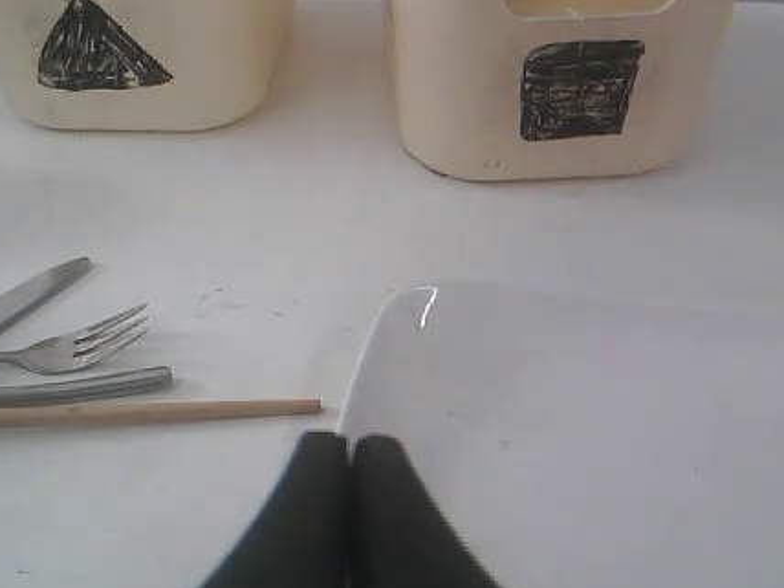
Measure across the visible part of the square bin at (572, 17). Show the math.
Physical size ≈ 16.0 cm
Opposite edges: (389, 17), (729, 17)
Apparent size = 729 - 389 = 340 px
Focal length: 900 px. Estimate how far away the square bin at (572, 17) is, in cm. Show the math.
Distance from the camera = focal length × physical size / apparent size = 900 × 16.0 / 340 = 42.4 cm
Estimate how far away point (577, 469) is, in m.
0.331
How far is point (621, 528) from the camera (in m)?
0.310
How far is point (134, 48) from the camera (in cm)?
50.6
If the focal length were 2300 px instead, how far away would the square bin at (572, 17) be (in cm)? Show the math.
Distance from the camera = focal length × physical size / apparent size = 2300 × 16.0 / 340 = 108.2 cm
